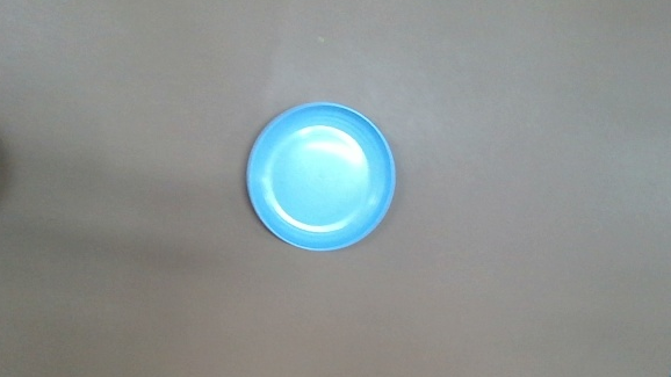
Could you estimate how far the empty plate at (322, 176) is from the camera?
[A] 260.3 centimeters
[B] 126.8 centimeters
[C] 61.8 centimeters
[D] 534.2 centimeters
C

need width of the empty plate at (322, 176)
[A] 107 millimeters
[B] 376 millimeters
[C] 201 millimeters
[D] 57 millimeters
C

